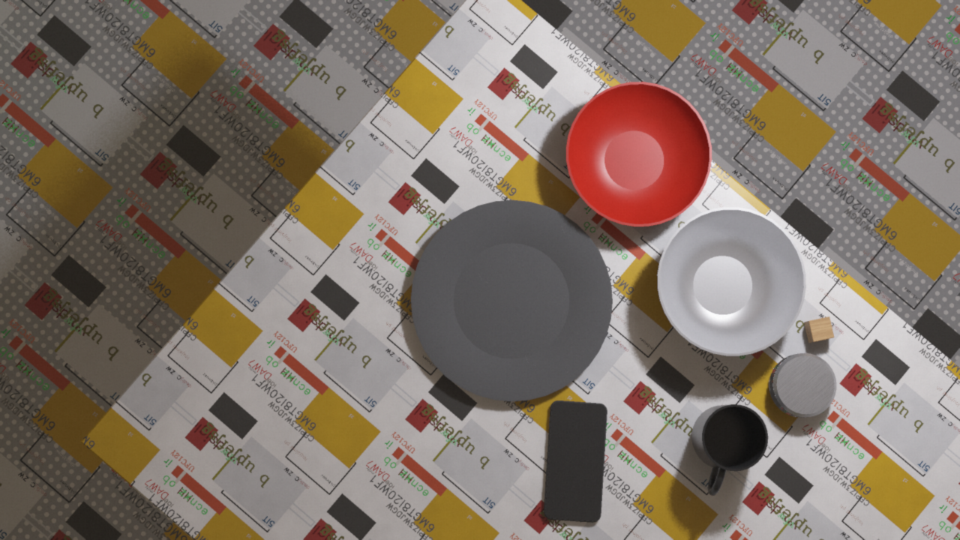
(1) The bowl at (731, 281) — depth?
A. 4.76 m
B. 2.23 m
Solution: B
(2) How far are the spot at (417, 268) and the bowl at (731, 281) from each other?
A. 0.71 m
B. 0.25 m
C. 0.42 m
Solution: C
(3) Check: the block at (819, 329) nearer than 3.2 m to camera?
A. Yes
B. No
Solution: A
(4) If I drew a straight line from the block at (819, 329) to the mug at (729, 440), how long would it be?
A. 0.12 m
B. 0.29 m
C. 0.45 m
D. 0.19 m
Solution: D
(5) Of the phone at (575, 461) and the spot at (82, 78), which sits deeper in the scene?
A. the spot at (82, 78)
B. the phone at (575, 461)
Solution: A
